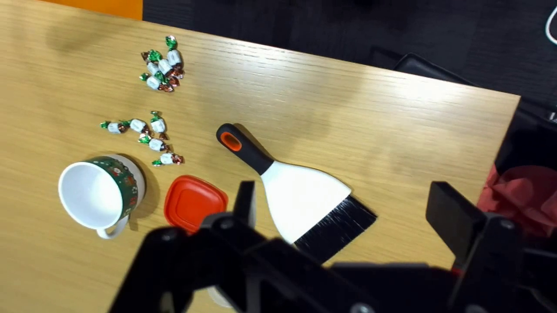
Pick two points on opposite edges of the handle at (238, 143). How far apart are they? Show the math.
Physical size ≈ 10.4 cm
Edges: (219, 127), (268, 168)
Size in pixels = √((268 - 219)² + (168 - 127)²) = 64 px
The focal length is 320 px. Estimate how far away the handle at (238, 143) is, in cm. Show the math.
Distance = focal length × physical size / size in pixels = 320 × 10.4 / 64 = 52.0 cm
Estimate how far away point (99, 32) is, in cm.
54.3
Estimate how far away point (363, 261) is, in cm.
55.4
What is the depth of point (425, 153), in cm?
49.5
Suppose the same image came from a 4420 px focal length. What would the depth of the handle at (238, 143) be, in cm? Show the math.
Distance = focal length × physical size / size in pixels = 4420 × 10.4 / 64 = 718.2 cm
